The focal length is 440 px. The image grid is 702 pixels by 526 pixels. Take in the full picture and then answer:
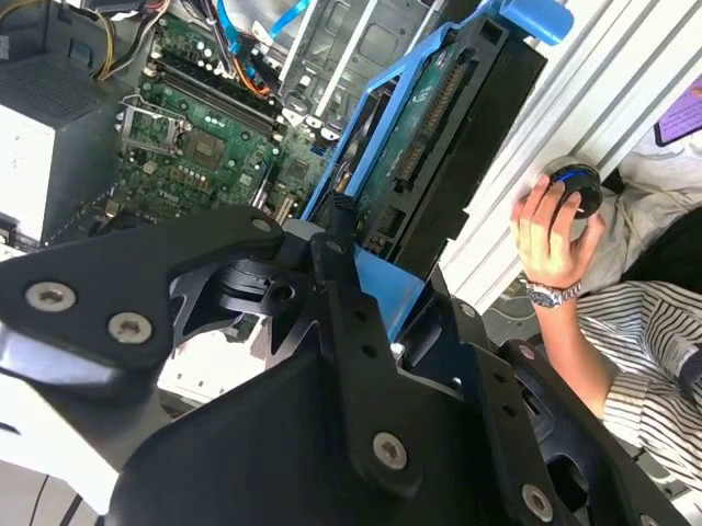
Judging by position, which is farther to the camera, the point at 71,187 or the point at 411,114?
the point at 71,187

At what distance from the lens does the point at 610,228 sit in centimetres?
80.3

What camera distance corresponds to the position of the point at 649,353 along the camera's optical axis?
0.81m

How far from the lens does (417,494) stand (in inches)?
2.55

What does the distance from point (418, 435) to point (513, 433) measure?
21 millimetres

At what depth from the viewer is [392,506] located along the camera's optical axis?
0.199 ft

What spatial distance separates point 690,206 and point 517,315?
100.7 centimetres

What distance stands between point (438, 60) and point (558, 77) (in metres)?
0.41

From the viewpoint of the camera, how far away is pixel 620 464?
8.9 cm

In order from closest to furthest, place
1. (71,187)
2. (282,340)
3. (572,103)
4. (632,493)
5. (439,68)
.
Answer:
(632,493) < (282,340) < (439,68) < (71,187) < (572,103)

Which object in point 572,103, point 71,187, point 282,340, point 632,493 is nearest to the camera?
point 632,493

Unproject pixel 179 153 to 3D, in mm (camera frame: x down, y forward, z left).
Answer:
(-128, 518, 203)

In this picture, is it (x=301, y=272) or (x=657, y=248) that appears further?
(x=657, y=248)

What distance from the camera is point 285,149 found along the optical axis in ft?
1.68

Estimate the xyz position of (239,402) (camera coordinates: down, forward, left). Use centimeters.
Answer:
(2.2, 6.8, 1.7)

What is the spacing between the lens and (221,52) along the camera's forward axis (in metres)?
0.41

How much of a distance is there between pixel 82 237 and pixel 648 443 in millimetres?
839

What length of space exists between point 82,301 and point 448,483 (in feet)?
0.21

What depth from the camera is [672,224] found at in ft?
2.58

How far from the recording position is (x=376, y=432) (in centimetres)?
6.6

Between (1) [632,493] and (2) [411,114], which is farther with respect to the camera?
(2) [411,114]

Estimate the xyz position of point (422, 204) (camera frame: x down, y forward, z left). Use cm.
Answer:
(-1.6, 12.6, -2.1)

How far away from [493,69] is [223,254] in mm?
89
